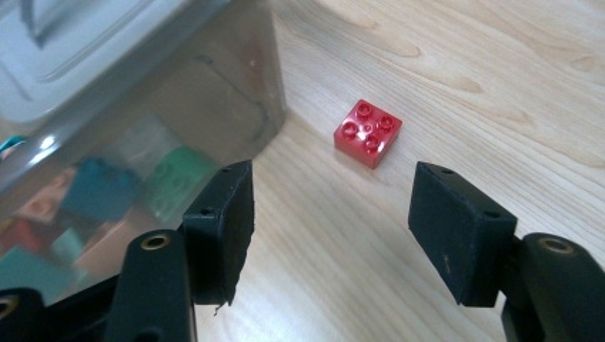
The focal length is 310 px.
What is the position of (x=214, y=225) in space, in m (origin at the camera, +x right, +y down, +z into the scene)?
(-0.020, 0.013, 0.070)

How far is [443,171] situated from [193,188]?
0.148 metres

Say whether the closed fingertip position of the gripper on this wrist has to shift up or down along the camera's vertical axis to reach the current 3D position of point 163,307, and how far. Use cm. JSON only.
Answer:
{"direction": "down", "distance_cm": 1.6}

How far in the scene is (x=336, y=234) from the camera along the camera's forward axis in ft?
0.635

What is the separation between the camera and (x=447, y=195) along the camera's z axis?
0.274ft

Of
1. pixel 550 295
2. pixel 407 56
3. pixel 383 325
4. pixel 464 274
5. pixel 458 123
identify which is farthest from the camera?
pixel 407 56

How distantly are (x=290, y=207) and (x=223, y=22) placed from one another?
12.8 centimetres

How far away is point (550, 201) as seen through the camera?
0.182 meters

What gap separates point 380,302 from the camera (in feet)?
0.580

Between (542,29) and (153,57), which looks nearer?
(153,57)

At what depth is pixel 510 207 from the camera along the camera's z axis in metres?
0.184

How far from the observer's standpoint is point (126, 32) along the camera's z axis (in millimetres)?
273

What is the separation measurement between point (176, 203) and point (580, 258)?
18.3 centimetres

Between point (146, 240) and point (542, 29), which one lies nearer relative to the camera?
point (146, 240)

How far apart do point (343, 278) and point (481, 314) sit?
0.077 metres

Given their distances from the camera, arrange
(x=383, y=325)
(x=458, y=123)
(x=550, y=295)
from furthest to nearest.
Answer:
(x=458, y=123) → (x=383, y=325) → (x=550, y=295)

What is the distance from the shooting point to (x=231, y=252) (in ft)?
0.259

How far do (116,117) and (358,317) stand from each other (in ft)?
0.515

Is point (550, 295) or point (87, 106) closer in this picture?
point (550, 295)

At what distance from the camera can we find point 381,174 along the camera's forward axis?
20.3 centimetres

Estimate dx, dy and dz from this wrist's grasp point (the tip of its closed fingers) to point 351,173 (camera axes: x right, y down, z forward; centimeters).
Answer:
(2.4, -0.5, 9.3)

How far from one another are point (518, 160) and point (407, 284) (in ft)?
0.345

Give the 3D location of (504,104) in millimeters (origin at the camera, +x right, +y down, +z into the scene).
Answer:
(136, -44, 207)

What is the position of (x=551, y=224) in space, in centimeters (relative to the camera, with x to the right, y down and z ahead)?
(14.5, 3.1, 17.8)

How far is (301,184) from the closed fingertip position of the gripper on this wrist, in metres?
0.096

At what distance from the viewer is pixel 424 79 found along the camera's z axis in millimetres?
222

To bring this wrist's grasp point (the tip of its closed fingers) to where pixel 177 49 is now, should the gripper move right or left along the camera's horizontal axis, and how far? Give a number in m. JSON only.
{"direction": "left", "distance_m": 0.047}
